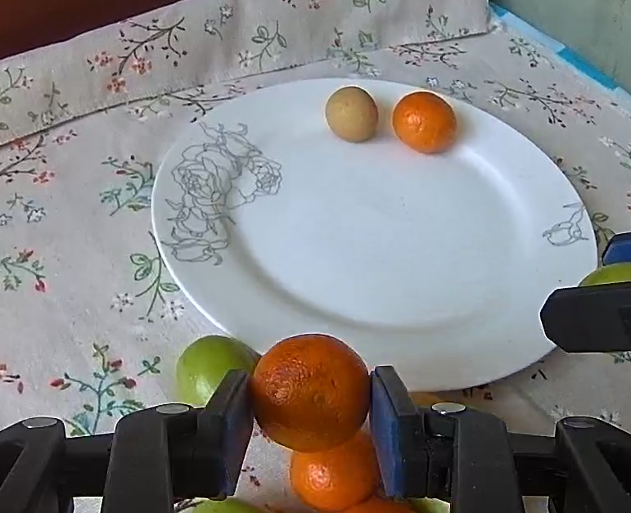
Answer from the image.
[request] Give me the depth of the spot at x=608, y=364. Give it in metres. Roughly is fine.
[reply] 0.24 metres or so.
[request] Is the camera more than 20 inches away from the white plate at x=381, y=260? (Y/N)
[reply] N
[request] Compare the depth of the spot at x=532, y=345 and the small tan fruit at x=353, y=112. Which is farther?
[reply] The small tan fruit at x=353, y=112 is farther.
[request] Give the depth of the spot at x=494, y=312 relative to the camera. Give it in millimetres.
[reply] The spot at x=494, y=312 sits about 240 millimetres away.
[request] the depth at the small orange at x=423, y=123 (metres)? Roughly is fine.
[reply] Looks like 0.30 metres.
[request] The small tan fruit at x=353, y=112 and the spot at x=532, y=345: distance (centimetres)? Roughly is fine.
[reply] Roughly 15 centimetres in a straight line.
